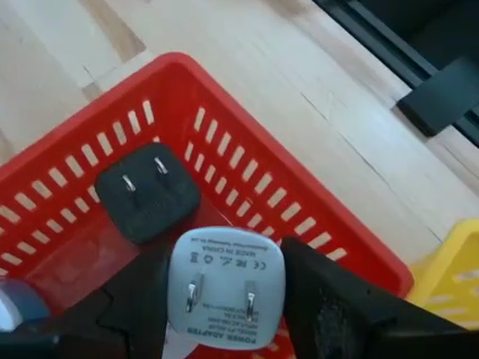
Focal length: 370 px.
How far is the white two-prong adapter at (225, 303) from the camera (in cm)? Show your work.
True span ~ 3.0 cm
Edges: (223, 349), (230, 228)
Span in the image = sqrt((230 - 223)**2 + (349 - 228)**2) = 121 px
Depth = focal length * true span / span in the image = 370 * 3.0 / 121 = 9.2 cm
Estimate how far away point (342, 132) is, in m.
0.19
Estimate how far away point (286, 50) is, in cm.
20.4
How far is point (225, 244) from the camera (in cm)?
9.4
